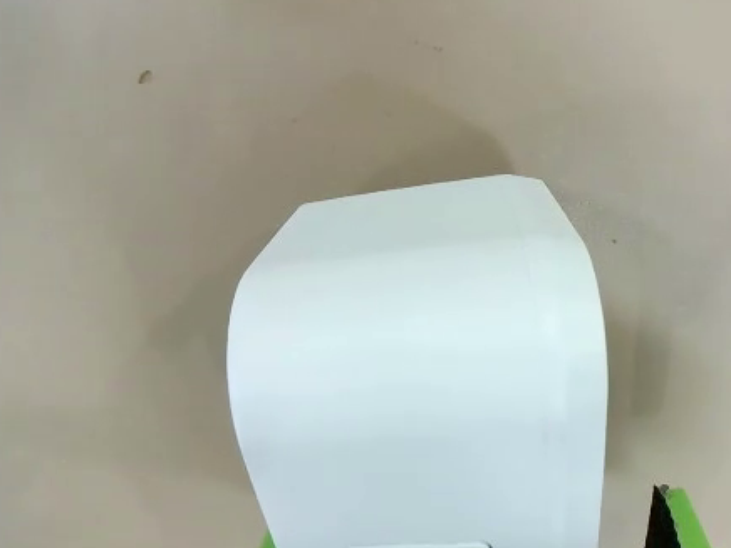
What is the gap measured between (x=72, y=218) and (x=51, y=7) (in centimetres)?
5.3

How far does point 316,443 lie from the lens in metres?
0.074

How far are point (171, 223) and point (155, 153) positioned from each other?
0.057 ft

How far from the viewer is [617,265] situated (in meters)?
0.136

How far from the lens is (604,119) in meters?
0.124

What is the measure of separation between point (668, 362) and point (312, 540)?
4.28 inches

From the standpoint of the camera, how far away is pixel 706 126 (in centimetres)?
12.2

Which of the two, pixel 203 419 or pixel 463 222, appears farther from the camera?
pixel 203 419

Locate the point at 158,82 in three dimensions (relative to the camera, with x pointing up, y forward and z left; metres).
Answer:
(0.044, 0.129, 0.048)

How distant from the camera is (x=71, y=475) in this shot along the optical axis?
0.174 metres

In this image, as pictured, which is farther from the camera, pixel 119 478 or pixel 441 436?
pixel 119 478

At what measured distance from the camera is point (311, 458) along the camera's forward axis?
7.5cm

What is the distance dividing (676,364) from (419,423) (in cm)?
10.5

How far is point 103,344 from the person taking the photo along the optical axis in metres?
0.155

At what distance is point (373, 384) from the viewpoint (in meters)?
0.071

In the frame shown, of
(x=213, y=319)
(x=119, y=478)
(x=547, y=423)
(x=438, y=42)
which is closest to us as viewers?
(x=547, y=423)

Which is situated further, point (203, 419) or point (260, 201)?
point (203, 419)

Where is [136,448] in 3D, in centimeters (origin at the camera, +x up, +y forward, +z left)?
(-5.0, 16.7, 6.9)

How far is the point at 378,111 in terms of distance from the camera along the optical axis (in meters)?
0.129

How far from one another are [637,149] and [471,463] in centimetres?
8.9

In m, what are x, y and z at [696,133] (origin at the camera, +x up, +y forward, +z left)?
(0.034, 0.123, -0.075)

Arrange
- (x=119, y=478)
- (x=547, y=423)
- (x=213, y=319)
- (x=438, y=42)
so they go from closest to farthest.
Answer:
(x=547, y=423)
(x=438, y=42)
(x=213, y=319)
(x=119, y=478)
